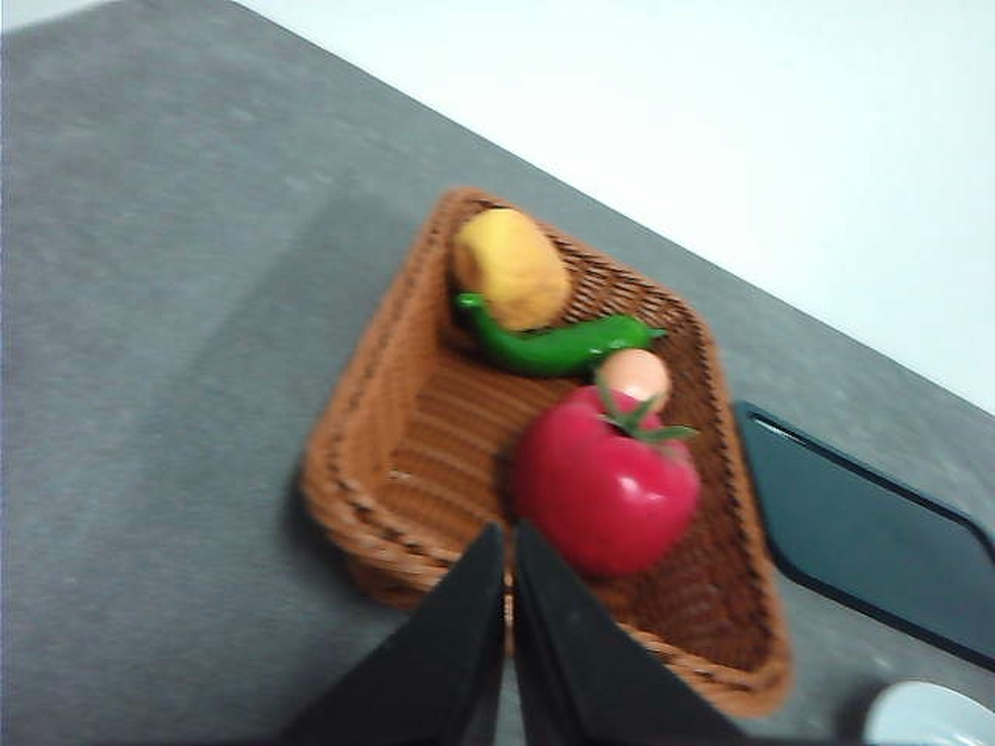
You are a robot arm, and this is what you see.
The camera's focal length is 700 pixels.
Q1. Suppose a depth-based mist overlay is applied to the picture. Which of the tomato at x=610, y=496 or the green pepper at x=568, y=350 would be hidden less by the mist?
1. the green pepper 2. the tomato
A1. 2. the tomato

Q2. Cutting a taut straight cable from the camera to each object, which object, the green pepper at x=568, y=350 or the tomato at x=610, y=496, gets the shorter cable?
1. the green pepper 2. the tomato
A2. 2. the tomato

